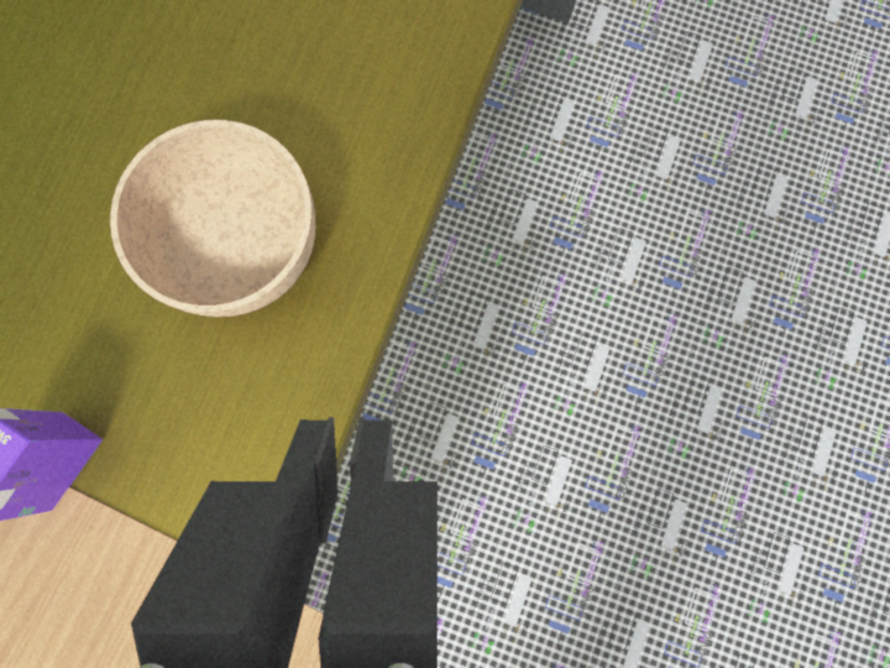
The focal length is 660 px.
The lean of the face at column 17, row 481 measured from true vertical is 0°.
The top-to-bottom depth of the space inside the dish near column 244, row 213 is 34 mm.
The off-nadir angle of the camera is 9°.
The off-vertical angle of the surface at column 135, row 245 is 7°.
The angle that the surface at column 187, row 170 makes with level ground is 71°.
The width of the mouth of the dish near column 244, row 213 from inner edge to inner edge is 86 mm.
